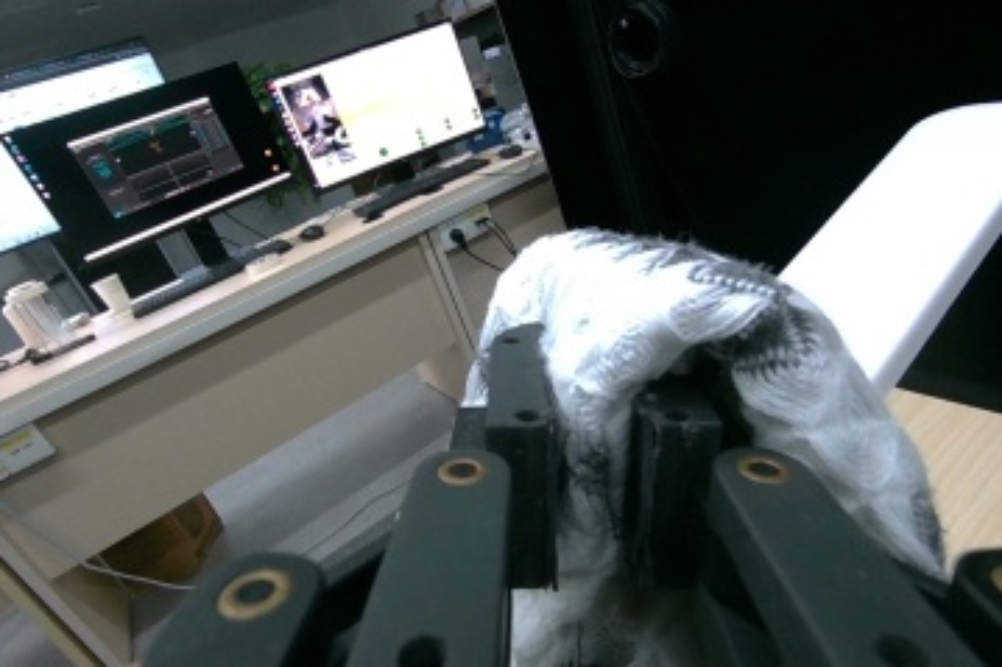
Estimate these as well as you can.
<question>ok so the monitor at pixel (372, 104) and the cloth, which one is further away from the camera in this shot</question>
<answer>I'd go with the monitor.</answer>
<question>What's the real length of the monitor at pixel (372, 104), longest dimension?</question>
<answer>589 mm, roughly.</answer>
